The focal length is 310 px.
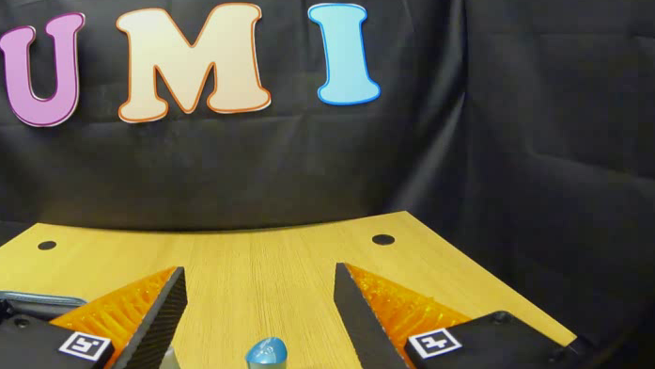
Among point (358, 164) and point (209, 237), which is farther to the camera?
point (358, 164)

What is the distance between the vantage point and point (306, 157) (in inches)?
29.81

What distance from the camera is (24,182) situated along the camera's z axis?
0.527 meters

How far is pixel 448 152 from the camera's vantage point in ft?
3.103

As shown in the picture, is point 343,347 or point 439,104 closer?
point 343,347

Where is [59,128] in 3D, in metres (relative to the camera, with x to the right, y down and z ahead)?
(-0.659, -0.133, 0.527)

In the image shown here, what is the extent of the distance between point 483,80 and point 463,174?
1.180 ft

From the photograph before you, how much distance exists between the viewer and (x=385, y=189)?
0.884 m

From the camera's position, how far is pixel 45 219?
0.585 m

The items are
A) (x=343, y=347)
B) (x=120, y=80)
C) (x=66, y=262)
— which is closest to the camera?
(x=343, y=347)

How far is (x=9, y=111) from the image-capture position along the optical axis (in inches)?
17.69

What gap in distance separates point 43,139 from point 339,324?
32.84 inches

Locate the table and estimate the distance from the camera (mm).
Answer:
(244,271), 589 mm

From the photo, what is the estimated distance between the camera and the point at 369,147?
813 millimetres

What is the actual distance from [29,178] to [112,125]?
33.6cm

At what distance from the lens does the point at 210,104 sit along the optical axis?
64.5cm

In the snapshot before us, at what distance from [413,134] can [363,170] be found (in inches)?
8.13

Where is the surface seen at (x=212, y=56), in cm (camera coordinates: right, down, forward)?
(-26.4, -34.0, 62.1)

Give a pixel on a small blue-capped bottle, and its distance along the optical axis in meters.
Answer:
[268, 365], 0.259 meters
